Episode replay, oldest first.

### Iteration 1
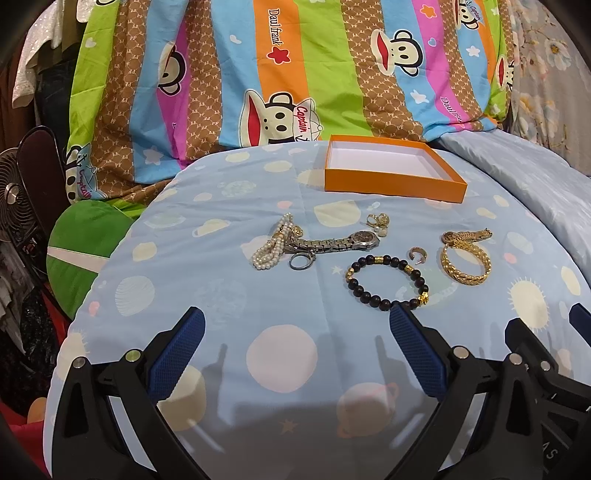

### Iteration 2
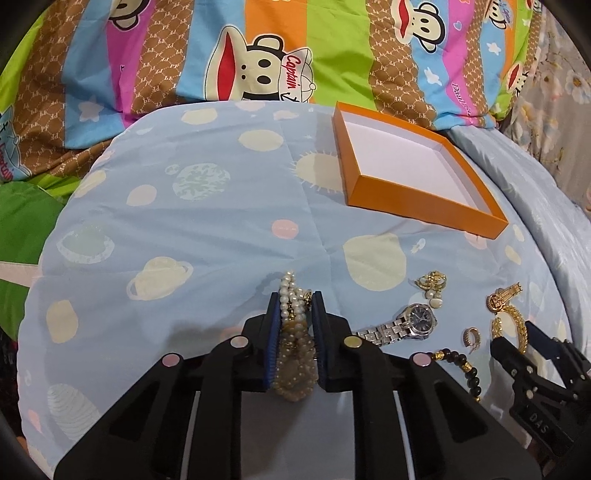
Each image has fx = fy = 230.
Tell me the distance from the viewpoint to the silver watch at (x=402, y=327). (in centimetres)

Around 12.3cm

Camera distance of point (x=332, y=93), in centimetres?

Around 38.9cm

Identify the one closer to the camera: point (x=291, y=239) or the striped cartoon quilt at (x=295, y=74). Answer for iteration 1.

Point (x=291, y=239)

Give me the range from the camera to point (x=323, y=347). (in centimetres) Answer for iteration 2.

Around 7.9cm

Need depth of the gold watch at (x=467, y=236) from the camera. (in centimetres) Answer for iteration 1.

Around 20.3cm

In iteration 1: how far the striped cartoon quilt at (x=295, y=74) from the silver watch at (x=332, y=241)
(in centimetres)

Around 53.6cm

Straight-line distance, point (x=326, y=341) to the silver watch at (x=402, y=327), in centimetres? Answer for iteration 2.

Around 7.1cm

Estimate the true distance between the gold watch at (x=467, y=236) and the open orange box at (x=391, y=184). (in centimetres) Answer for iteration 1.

Around 11.7cm

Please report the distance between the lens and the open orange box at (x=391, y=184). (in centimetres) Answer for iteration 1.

Around 26.9cm

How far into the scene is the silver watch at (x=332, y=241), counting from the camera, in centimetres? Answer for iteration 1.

Around 21.1cm

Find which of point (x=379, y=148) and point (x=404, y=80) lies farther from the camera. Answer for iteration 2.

Point (x=404, y=80)

